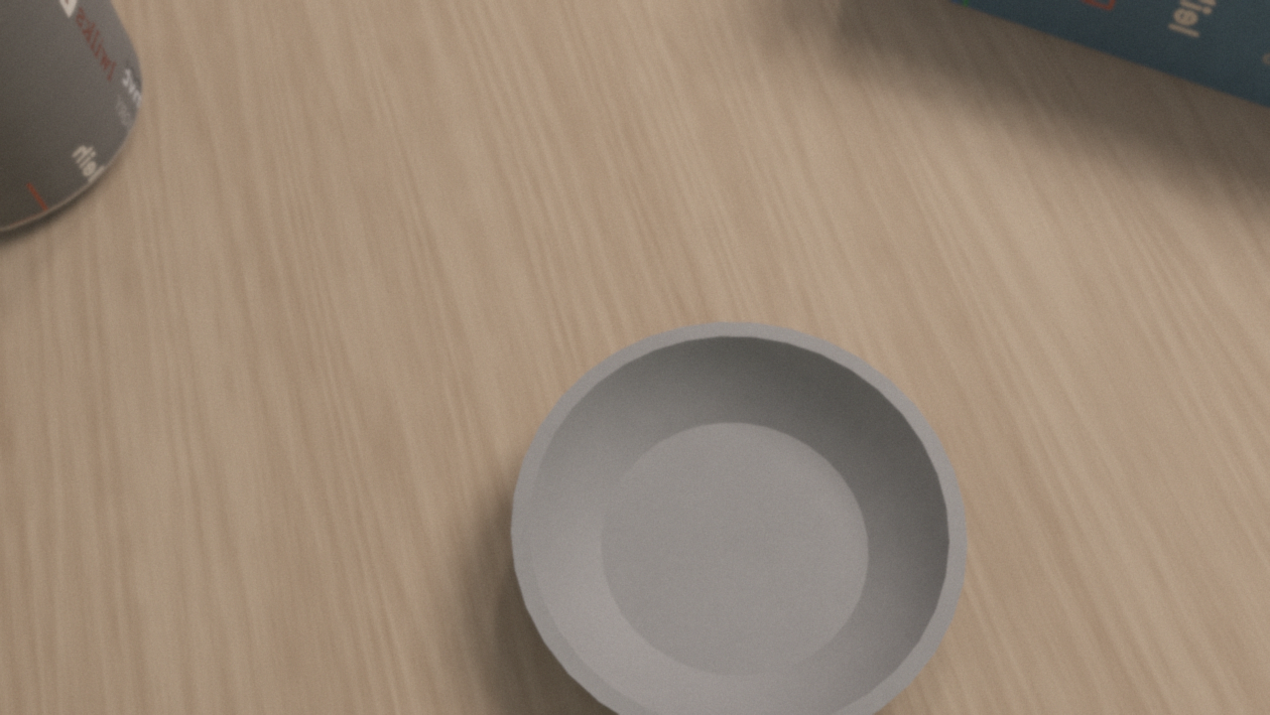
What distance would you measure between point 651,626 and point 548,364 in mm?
56

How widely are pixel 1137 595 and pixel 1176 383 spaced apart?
44 millimetres

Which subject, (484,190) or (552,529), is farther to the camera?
(484,190)

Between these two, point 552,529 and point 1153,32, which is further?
point 1153,32

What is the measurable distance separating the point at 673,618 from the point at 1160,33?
6.36 inches

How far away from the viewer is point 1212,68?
0.923 feet

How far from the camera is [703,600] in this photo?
230mm

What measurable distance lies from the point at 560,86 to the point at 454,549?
0.351 feet

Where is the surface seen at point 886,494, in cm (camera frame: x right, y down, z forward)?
(4.4, 2.4, 23.6)

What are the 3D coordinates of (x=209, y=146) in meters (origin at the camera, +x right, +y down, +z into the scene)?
(-0.090, -0.045, 0.283)

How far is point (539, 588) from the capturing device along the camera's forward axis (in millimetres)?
219

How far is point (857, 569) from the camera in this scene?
9.16 inches

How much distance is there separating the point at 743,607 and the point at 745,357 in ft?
0.148

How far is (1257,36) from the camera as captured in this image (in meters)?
0.270

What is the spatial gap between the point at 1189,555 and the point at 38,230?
23.2cm

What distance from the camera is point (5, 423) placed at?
0.252 metres

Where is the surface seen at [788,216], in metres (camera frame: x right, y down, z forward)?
(0.031, -0.029, 0.273)

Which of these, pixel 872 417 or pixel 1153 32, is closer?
pixel 872 417

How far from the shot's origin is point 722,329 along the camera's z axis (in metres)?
0.242

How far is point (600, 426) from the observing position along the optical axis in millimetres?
240

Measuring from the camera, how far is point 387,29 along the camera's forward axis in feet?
0.976
